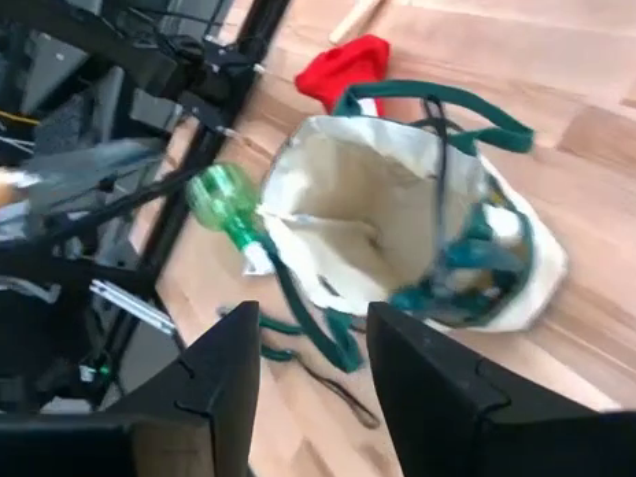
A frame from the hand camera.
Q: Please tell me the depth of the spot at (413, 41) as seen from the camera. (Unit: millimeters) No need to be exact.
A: Approximately 494mm.
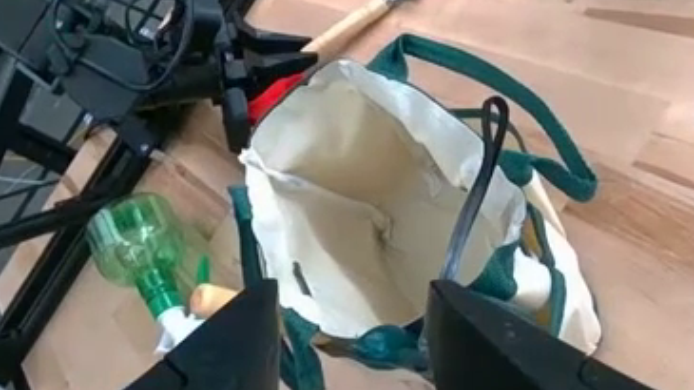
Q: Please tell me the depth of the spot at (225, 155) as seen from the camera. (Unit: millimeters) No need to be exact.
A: Approximately 655mm.
